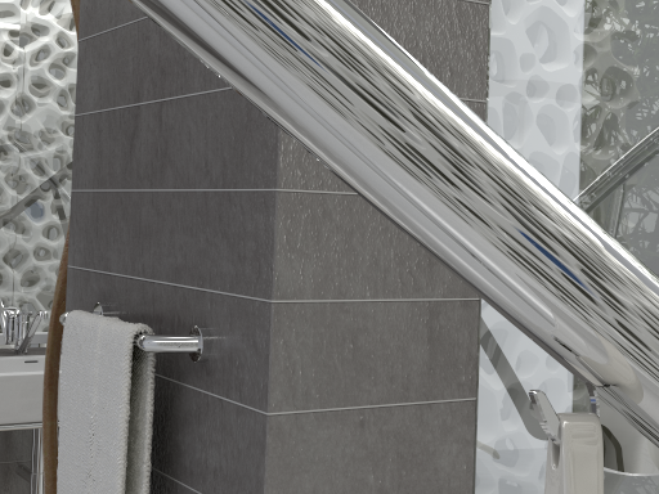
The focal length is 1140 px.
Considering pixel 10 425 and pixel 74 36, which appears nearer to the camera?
pixel 10 425

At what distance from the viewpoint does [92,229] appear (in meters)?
1.96

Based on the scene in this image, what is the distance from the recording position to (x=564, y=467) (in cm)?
50

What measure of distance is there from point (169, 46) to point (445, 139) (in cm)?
128

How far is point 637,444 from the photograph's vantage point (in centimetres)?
52

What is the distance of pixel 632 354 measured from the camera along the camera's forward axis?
0.49m

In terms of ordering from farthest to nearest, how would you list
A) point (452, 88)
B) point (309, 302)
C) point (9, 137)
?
1. point (9, 137)
2. point (452, 88)
3. point (309, 302)

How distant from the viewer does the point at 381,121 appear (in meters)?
0.46

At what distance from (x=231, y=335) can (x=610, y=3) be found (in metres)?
0.73

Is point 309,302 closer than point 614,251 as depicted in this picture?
No

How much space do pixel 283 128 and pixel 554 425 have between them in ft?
0.57

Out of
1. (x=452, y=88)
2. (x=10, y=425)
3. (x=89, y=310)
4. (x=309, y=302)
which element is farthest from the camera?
(x=10, y=425)

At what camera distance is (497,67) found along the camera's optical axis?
1.53 metres

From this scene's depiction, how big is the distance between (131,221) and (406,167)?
1.38 meters

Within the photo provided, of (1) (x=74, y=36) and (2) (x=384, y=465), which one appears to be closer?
(2) (x=384, y=465)

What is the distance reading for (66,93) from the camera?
12.1 ft

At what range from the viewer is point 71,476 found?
1.74 metres

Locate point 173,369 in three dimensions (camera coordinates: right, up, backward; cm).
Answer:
(-22, -17, -164)

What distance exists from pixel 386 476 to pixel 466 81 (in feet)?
1.72

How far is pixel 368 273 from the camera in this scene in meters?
1.44

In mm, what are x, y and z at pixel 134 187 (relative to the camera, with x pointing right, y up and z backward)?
(-299, 93, -1793)

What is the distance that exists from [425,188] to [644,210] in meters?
1.29

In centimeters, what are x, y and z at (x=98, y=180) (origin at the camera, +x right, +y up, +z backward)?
(-38, 11, -194)
